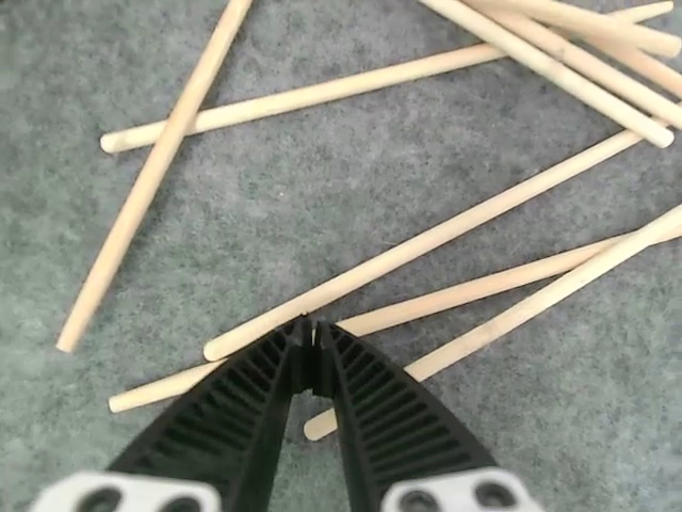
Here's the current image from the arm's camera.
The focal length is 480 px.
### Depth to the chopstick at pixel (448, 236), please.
148 mm.

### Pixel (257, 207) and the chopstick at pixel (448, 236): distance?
59 mm.

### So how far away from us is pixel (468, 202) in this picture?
154 mm.

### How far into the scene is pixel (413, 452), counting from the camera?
83 mm.

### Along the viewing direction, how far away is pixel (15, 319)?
133 mm.

